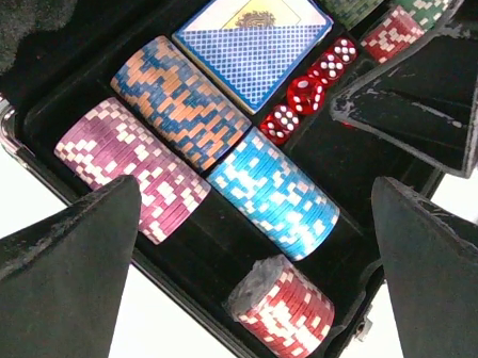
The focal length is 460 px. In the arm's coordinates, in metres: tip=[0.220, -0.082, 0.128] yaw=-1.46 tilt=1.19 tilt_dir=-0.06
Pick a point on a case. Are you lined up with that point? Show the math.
Case: pixel (53, 84)
Going straight down, the gripper lands at: (191, 212)
Error right in the image: about -0.066 m
Error up in the image: about 0.059 m
Image right, in the arm's axes = (cos(yaw), sin(yaw)) = (cos(-1.46), sin(-1.46)) = (0.111, -0.994)
Image up, in the arm's axes = (-sin(yaw), cos(yaw)) = (0.994, 0.111)
Move = error right * image right + error up * image up = -0.066 * (0.111, -0.994) + 0.059 * (0.994, 0.111) = (0.051, 0.072) m
Goal = tip + move = (0.220, -0.082) + (0.051, 0.072) = (0.271, -0.010) m
Length of the move = sqrt(0.051^2 + 0.072^2) = 0.088 m
Lined up (within 0.02 m)? 0.088 >= 0.02, so no
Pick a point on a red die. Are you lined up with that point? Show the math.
Red die: pixel (307, 90)
Going straight down, the gripper lands at: (191, 212)
Error right in the image: about 0.076 m
Error up in the image: about 0.080 m
Image right, in the arm's axes = (cos(yaw), sin(yaw)) = (cos(-1.46), sin(-1.46)) = (0.111, -0.994)
Image up, in the arm's axes = (-sin(yaw), cos(yaw)) = (0.994, 0.111)
Move = error right * image right + error up * image up = 0.076 * (0.111, -0.994) + 0.080 * (0.994, 0.111) = (0.088, -0.067) m
Goal = tip + move = (0.220, -0.082) + (0.088, -0.067) = (0.308, -0.149) m
Length of the move = sqrt(0.088^2 + (-0.067)^2) = 0.111 m
Lined up (within 0.02 m)? 0.111 >= 0.02, so no
